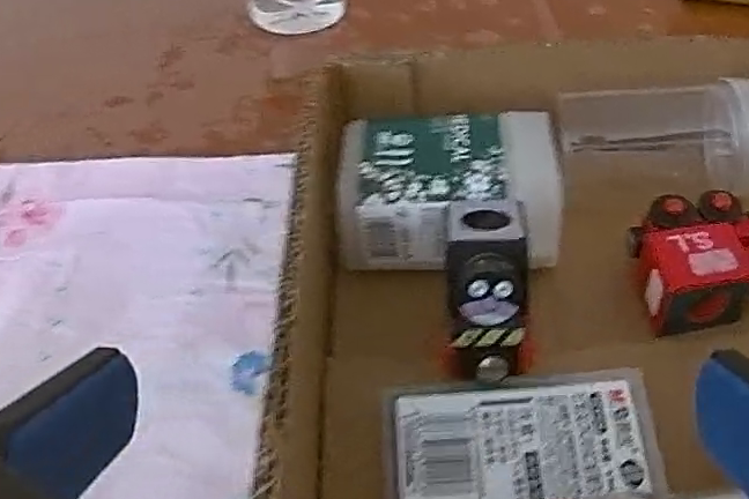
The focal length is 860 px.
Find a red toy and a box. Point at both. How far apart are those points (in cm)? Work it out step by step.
Red toy: pixel (705, 261), depth: about 29.5 cm
Box: pixel (353, 339), depth: about 30.8 cm
Difference in the image plane: about 12.9 cm
Depth difference = 30.8 - 29.5 = 1.3 cm
Distance = sqrt(difference in the image plane^2 + depth difference^2) = sqrt(12.9^2 + 1.3^2) = 13.0 cm
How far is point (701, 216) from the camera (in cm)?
31.5
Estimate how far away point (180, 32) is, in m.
0.522
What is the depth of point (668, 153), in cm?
34.3
